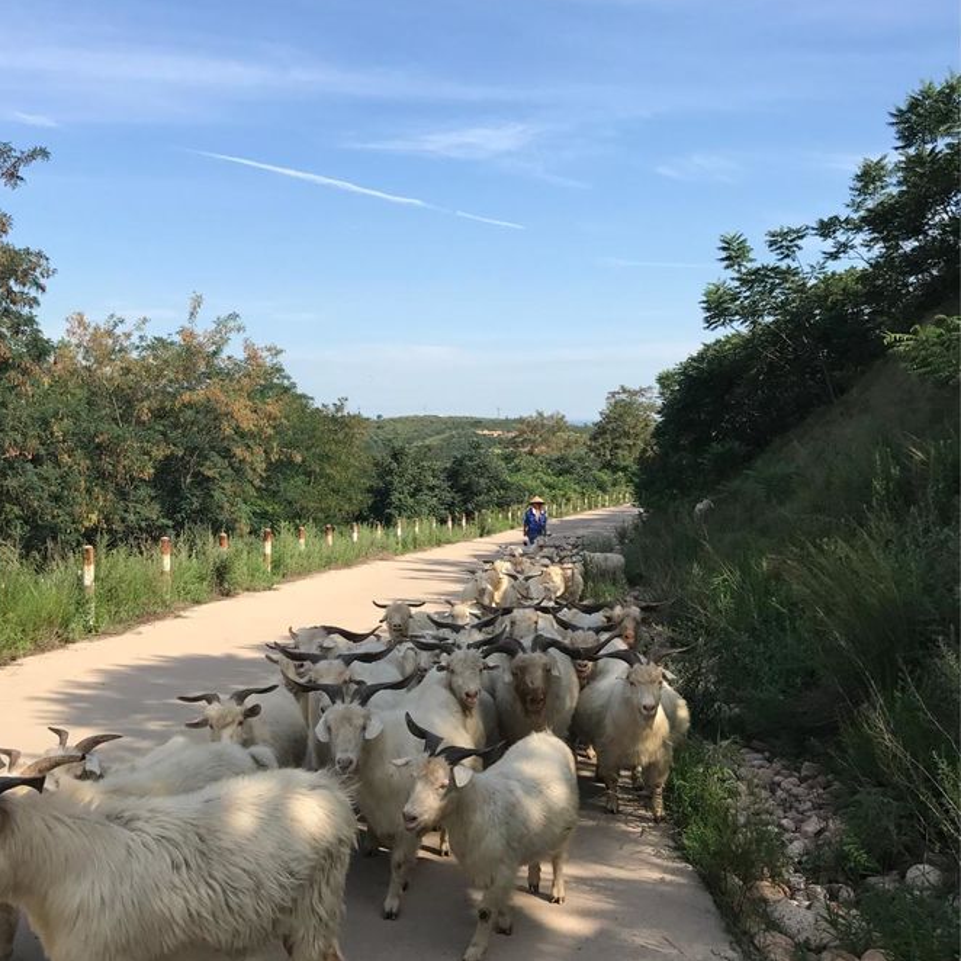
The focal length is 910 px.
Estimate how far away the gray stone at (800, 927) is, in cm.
435.9
